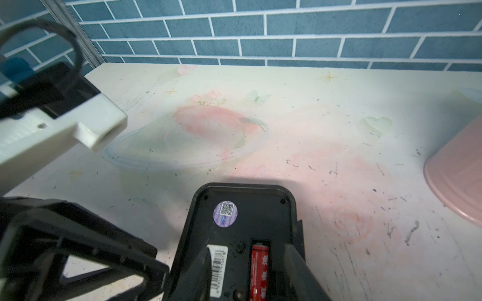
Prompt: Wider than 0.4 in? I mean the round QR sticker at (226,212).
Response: yep

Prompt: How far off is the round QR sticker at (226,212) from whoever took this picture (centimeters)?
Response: approximately 15.8 cm

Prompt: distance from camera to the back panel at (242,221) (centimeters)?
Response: approximately 15.3 cm

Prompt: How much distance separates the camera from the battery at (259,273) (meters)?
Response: approximately 0.128 m

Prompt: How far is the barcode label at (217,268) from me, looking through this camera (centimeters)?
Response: approximately 13.1 cm

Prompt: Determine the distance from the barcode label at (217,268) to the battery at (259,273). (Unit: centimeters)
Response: approximately 3.2 cm

